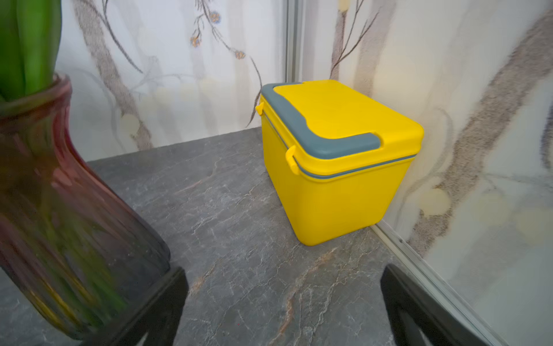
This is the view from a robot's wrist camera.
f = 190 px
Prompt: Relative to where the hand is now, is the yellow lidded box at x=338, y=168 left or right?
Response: right

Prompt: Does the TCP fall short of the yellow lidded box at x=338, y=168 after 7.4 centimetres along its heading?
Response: yes

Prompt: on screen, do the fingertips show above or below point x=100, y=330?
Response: above

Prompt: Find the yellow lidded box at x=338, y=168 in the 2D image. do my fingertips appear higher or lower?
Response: lower

